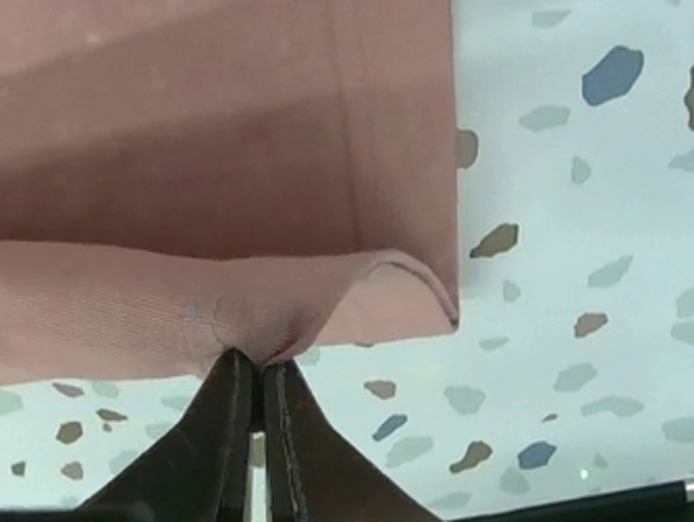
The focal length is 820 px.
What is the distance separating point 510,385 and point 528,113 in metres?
0.100

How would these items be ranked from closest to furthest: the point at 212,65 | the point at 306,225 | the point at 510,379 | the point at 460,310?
the point at 212,65
the point at 306,225
the point at 460,310
the point at 510,379

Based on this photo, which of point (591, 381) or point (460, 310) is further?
point (591, 381)

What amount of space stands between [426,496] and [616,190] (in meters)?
0.142

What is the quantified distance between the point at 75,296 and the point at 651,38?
5.93 inches

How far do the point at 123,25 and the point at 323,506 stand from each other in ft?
0.462

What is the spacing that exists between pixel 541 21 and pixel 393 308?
0.089 metres

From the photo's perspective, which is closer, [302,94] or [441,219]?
[302,94]

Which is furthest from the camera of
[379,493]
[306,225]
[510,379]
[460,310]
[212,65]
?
[510,379]

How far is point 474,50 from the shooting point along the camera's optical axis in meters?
0.193

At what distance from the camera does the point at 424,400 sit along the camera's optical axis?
27.2 centimetres

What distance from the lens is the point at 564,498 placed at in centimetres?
30.9

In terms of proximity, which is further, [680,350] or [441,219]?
[680,350]

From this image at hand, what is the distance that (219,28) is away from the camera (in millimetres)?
187

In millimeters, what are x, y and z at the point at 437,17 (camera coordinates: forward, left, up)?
(188, -20, 55)

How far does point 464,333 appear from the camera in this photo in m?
0.253

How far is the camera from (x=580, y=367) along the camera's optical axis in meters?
0.264

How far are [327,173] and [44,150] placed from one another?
74 millimetres

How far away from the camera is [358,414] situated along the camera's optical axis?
27.7cm

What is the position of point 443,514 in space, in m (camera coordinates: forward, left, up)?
(0.315, -0.036, -0.097)

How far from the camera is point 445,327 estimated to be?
0.248 meters

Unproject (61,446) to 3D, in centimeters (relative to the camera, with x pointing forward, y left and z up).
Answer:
(28.5, 10.3, -6.7)

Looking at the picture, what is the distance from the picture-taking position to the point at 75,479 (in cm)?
29.8
